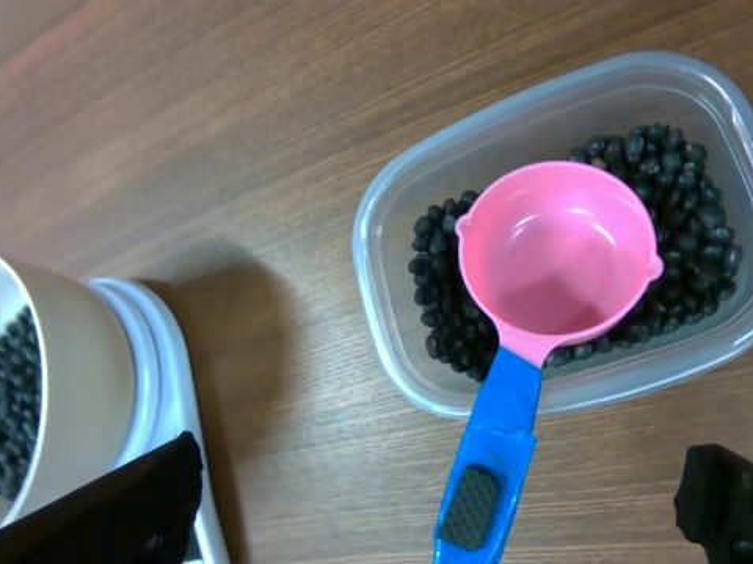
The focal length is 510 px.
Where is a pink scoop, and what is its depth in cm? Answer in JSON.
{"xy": [559, 259], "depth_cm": 22.4}
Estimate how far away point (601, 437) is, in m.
0.245
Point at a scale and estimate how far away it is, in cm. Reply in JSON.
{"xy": [165, 389], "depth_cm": 32.0}
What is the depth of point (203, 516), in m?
0.306
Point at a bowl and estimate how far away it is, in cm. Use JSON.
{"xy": [88, 383], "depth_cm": 26.8}
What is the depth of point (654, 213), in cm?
21.4
